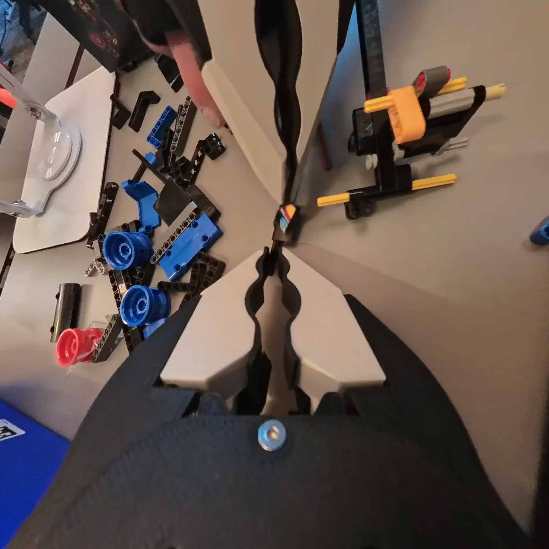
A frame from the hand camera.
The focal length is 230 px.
> Checking: how far is the spot at (539,48) from my camera right now?
11.7 cm.
> Give the depth of the spot at (266,246) relative to the camera.
14.5 cm.
> I need the actual distance from the spot at (148,254) to the spot at (412,265), not the on-screen one.
19.3 cm.
> The spot at (121,12) to the spot at (539,48), how far?
32.2 cm.
> Is the spot at (205,173) nearer the camera than the spot at (370,502), or is it the reverse?
The spot at (370,502).
> closer one? the spot at (121,12) / the spot at (412,265)
The spot at (412,265).
> I want to know how far the spot at (148,254) is from the camera.
19.4 cm.
